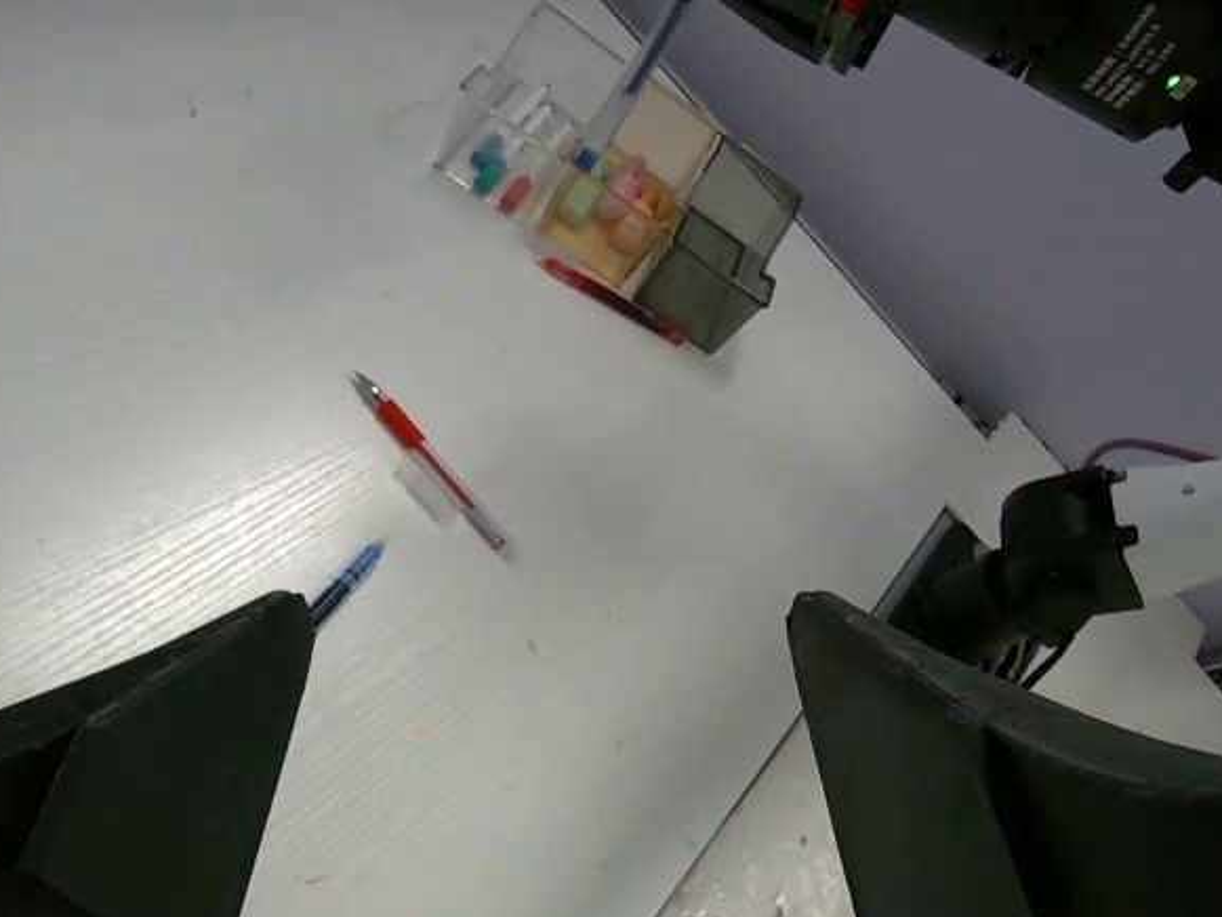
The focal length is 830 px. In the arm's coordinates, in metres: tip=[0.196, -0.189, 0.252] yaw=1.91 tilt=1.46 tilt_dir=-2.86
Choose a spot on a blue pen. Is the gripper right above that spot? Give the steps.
Blue pen: pixel (356, 573)
Where the gripper would land: (296, 838)
Gap right in the picture: about 0.007 m
Gap up in the picture: about 0.121 m
Picture right, in the arm's axes = (cos(yaw), sin(yaw)) = (cos(1.91), sin(1.91)) = (-0.333, 0.943)
Picture up, in the arm's axes = (-sin(yaw), cos(yaw)) = (-0.943, -0.333)
Move = gap right * picture right + gap up * picture up = 0.007 * (-0.333, 0.943) + 0.121 * (-0.943, -0.333) = (-0.116, -0.034) m
Target = tip + move = (0.196, -0.189) + (-0.116, -0.034) = (0.080, -0.223) m
Length of the move = sqrt((-0.116)^2 + (-0.034)^2) = 0.121 m
Lined up (within 0.02 m)? 0.121 >= 0.02, so no
